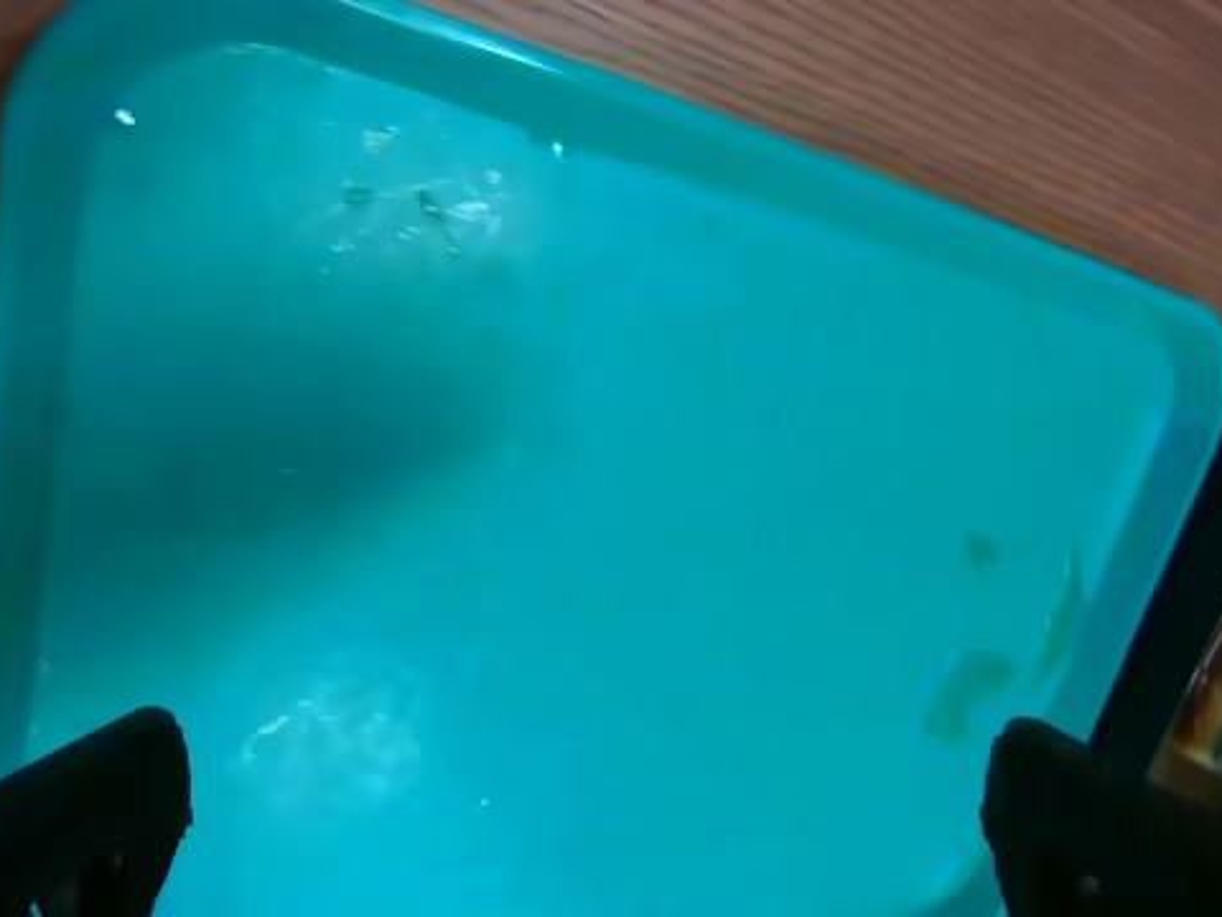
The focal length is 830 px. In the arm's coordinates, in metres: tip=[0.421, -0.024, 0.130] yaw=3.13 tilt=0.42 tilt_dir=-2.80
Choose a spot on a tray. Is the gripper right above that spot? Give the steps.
Tray: pixel (574, 462)
Where the gripper would land: (379, 438)
Offset right in the picture ≈ 0.055 m
Offset up in the picture ≈ -0.012 m
Picture right, in the arm's axes = (cos(yaw), sin(yaw)) = (cos(3.13), sin(3.13)) = (-1.000, 0.012)
Picture up, in the arm's axes = (-sin(yaw), cos(yaw)) = (-0.012, -1.000)
Move = offset right × picture right + offset up × picture up = 0.055 × (-1.000, 0.012) + (-0.012) × (-0.012, -1.000) = (-0.055, 0.013) m
New position = tip + move = (0.421, -0.024) + (-0.055, 0.013) = (0.366, -0.011) m
Length of the move = √((-0.055)² + 0.013²) = 0.057 m
Lined up (within 0.02 m)? 0.057 ≥ 0.02, so no
